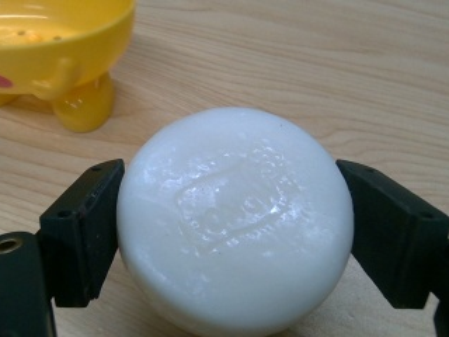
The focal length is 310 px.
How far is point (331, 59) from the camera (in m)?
0.184
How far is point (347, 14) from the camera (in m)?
0.207
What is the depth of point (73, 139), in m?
0.153
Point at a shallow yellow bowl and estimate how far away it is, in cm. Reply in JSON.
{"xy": [6, 48], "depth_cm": 10.4}
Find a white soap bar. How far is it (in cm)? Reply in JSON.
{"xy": [235, 208], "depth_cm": 7.3}
